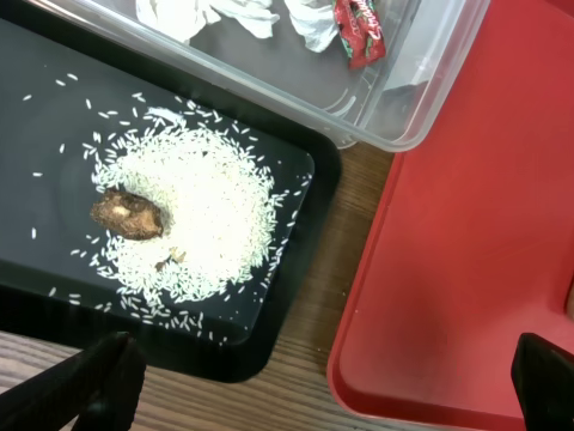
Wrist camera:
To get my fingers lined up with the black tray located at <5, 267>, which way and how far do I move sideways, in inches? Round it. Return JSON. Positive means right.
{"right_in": -9}

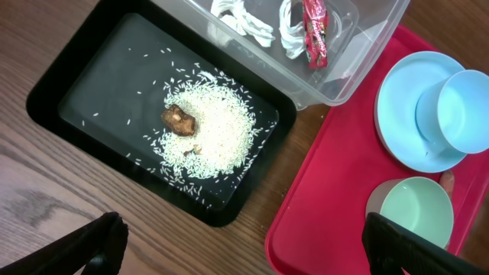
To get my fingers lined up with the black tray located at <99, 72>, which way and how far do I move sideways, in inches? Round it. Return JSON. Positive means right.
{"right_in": -7}

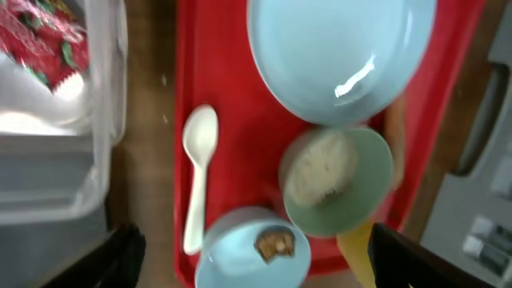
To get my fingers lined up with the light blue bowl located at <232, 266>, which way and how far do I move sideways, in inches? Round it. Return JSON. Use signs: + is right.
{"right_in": -1}

